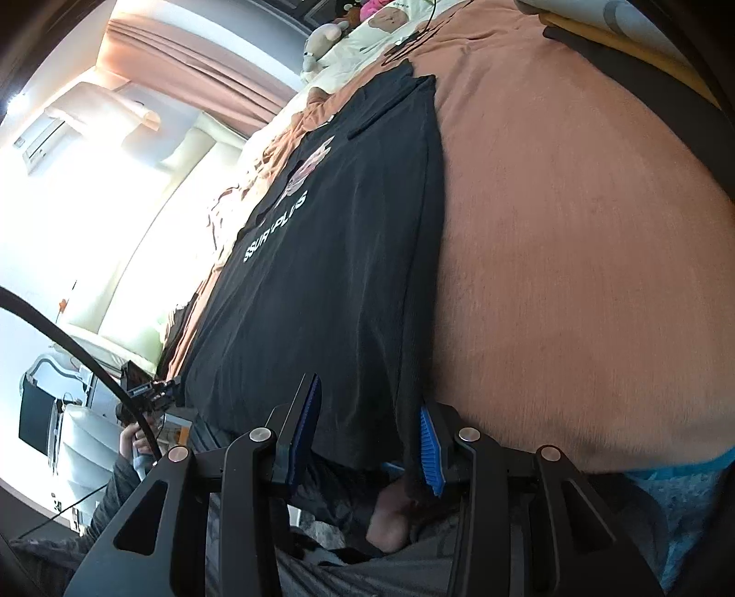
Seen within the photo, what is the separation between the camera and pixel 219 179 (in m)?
1.623

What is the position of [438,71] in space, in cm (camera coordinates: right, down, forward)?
(10.2, -32.7, 29.0)

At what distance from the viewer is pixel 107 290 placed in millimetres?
1078

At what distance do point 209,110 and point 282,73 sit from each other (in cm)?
59.7

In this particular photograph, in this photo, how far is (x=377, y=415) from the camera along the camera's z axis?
0.126 m

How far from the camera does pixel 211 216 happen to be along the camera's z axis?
1117 millimetres

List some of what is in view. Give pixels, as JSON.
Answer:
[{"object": "curtain", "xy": [193, 50]}]

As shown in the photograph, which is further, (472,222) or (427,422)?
(472,222)

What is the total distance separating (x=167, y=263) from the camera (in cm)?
131.6

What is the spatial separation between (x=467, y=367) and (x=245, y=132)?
2.242 metres

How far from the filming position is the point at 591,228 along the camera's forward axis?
8.6 cm

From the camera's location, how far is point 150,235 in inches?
50.10

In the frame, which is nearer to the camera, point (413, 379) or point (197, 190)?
point (413, 379)

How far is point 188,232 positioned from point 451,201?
166.6 cm

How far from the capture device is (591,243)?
0.278 feet

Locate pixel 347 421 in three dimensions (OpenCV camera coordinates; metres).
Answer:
(-0.007, 0.049, 0.133)

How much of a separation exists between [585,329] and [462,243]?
0.078 meters

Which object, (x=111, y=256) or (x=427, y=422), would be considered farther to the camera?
(x=111, y=256)
